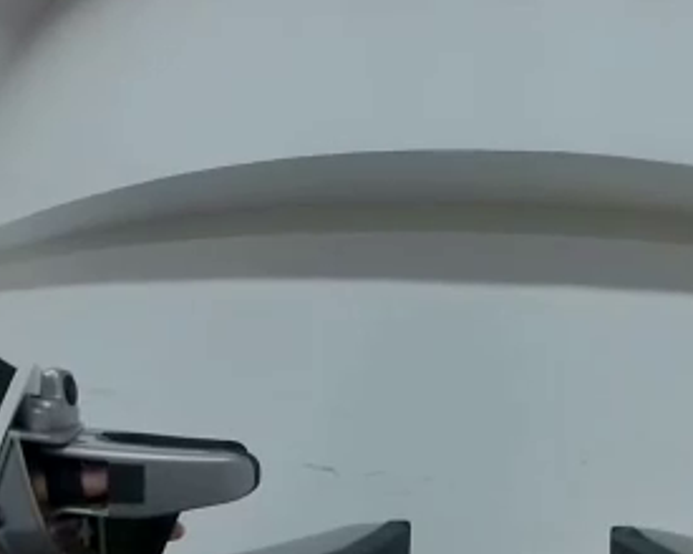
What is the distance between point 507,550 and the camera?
0.468 metres

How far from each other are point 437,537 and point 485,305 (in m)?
0.406

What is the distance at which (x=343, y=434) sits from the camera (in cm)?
65.3

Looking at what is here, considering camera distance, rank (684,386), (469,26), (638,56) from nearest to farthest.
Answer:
1. (684,386)
2. (638,56)
3. (469,26)

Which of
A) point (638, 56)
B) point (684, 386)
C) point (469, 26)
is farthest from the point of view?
point (469, 26)

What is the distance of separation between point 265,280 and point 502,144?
529 millimetres

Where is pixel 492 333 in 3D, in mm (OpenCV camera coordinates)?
(238, 92, 602)

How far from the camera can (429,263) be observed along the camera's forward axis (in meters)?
0.695

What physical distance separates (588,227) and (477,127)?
0.271 m

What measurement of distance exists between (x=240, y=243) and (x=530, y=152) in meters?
0.630

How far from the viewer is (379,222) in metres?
0.769

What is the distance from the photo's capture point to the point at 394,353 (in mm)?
664

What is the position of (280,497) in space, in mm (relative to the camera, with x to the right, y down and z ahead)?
(-145, 391, 666)

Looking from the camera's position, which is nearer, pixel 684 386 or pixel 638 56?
pixel 684 386

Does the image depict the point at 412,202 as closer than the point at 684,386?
No

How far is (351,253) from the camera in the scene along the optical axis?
770 millimetres

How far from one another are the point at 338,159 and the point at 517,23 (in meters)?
0.414

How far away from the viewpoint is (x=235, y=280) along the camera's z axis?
86.9 cm

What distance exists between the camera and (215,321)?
857 mm

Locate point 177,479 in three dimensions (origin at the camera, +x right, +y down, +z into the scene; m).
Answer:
(-0.091, 0.094, 0.184)

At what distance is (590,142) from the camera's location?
47.7cm

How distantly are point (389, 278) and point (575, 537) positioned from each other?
560mm

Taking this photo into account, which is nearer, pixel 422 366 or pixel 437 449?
pixel 437 449
